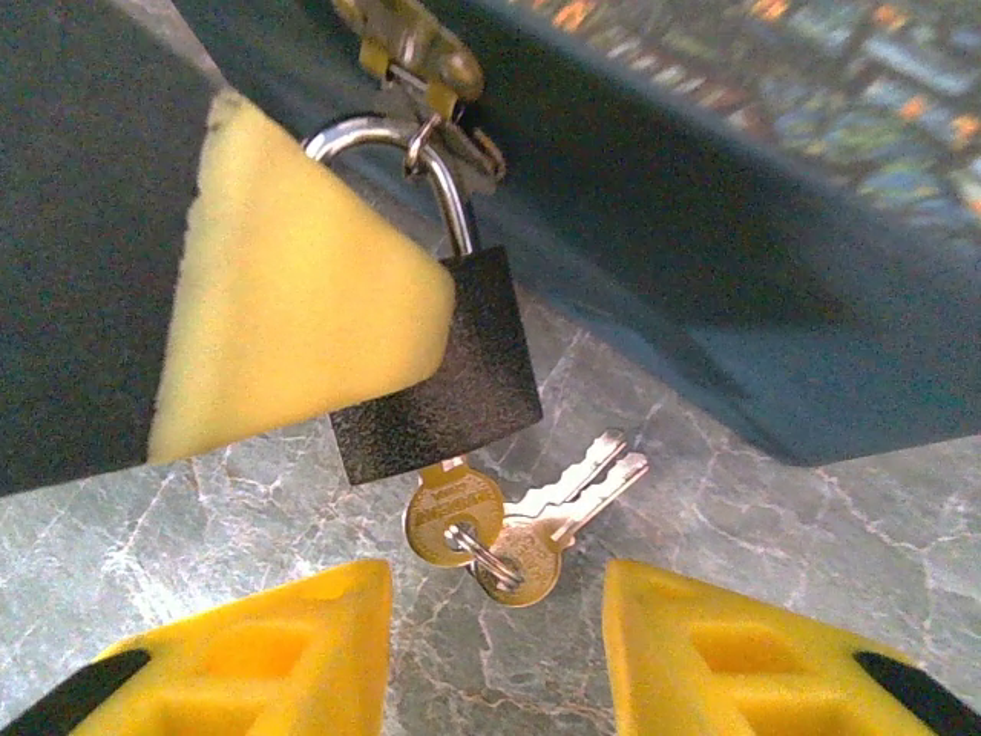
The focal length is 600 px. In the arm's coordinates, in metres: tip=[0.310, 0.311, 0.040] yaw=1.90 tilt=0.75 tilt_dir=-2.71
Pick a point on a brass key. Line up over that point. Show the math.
Brass key: at (452, 514)
Going straight down, the gripper lands at: (506, 583)
Offset right in the picture ≈ -0.008 m
Offset up in the picture ≈ 0.012 m
Picture right, in the arm's axes = (cos(yaw), sin(yaw)) = (cos(1.90), sin(1.90)) = (-0.323, 0.946)
Picture up, in the arm's axes = (-sin(yaw), cos(yaw)) = (-0.946, -0.323)
Move = offset right · picture right + offset up · picture up = -0.008 · (-0.323, 0.946) + 0.012 · (-0.946, -0.323) = (-0.009, -0.011) m
Target = tip + move = (0.310, 0.311) + (-0.009, -0.011) = (0.301, 0.300) m
Length of the move = √((-0.009)² + (-0.011)²) = 0.014 m
Lined up before moving (within 0.02 m)? 0.014 < 0.02, so yes
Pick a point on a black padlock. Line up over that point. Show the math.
Black padlock: at (462, 370)
Going straight down, the gripper lands at: (506, 583)
Offset right in the picture ≈ -0.004 m
Offset up in the picture ≈ 0.032 m
Picture right, in the arm's axes = (cos(yaw), sin(yaw)) = (cos(1.90), sin(1.90)) = (-0.323, 0.946)
Picture up, in the arm's axes = (-sin(yaw), cos(yaw)) = (-0.946, -0.323)
Move = offset right · picture right + offset up · picture up = -0.004 · (-0.323, 0.946) + 0.032 · (-0.946, -0.323) = (-0.029, -0.014) m
Target = tip + move = (0.310, 0.311) + (-0.029, -0.014) = (0.281, 0.297) m
Length of the move = √((-0.029)² + (-0.014)²) = 0.032 m
Lined up before moving (within 0.02 m)? 0.032 ≥ 0.02, so no
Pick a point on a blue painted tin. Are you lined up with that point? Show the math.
Blue painted tin: at (721, 261)
Going straight down, the gripper lands at: (506, 583)
Offset right in the picture ≈ 0.029 m
Offset up in the picture ≈ 0.039 m
Picture right, in the arm's axes = (cos(yaw), sin(yaw)) = (cos(1.90), sin(1.90)) = (-0.323, 0.946)
Picture up, in the arm's axes = (-sin(yaw), cos(yaw)) = (-0.946, -0.323)
Move = offset right · picture right + offset up · picture up = 0.029 · (-0.323, 0.946) + 0.039 · (-0.946, -0.323) = (-0.046, 0.015) m
Target = tip + move = (0.310, 0.311) + (-0.046, 0.015) = (0.264, 0.326) m
Length of the move = √((-0.046)² + 0.015²) = 0.048 m
Lined up (within 0.02 m)? 0.048 ≥ 0.02, so no
